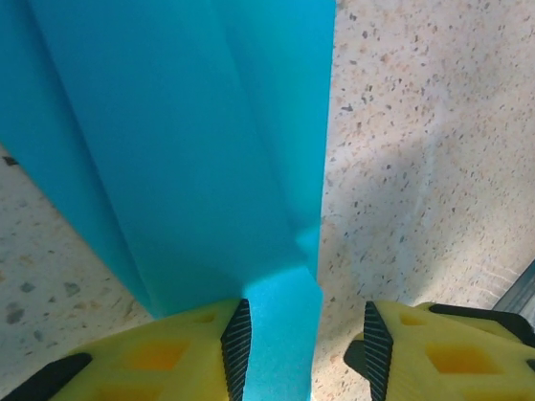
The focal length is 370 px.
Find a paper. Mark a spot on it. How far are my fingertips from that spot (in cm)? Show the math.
Where the fingertips would meet: pixel (307, 316), depth ≈ 9.3 cm
Paper: pixel (188, 142), depth ≈ 7.7 cm
Ahead = object depth − fingertip depth = 7.7 − 9.3 = -1.6 cm
Right of the fingertips ≈ -2.5 cm
Down from the fingertips ≈ -4.2 cm
Straight-line distance = √(ahead² + right² + down²) = √((-1.6)² + (-2.5)² + (-4.2)²) = 5.1 cm
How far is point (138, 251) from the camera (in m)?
0.080
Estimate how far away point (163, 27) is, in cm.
6.8
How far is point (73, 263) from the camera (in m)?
0.076
